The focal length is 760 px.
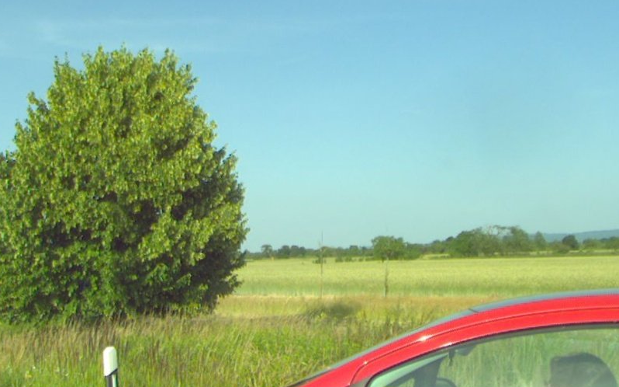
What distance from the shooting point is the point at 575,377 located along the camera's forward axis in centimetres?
256

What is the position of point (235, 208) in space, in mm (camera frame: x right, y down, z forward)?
(-1800, 330, 18261)

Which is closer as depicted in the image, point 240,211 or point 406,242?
point 240,211

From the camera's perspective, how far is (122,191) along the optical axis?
1670 cm

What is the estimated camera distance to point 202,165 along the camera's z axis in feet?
59.7

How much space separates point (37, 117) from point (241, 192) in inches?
212

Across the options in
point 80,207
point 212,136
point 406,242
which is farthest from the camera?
point 406,242

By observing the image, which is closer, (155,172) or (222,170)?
(155,172)

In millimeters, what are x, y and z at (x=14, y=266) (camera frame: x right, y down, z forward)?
(-6775, 1553, 16603)

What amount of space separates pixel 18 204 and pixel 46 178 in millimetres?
942

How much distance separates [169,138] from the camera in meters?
18.1

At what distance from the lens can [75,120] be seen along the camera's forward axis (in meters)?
17.0

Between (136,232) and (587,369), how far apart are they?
50.1ft

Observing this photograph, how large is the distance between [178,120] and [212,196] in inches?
80.8

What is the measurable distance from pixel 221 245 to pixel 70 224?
3754 mm

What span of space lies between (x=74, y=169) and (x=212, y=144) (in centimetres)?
373

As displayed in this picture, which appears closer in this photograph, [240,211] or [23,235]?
[23,235]

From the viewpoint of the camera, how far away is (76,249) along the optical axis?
17179 mm

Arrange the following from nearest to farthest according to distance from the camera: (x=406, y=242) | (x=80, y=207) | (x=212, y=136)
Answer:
(x=80, y=207) → (x=212, y=136) → (x=406, y=242)

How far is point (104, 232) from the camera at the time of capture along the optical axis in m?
16.9

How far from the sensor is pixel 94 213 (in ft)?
54.7

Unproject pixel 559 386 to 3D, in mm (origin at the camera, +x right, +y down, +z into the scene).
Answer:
(804, 615, 2657)

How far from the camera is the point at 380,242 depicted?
41.1 meters
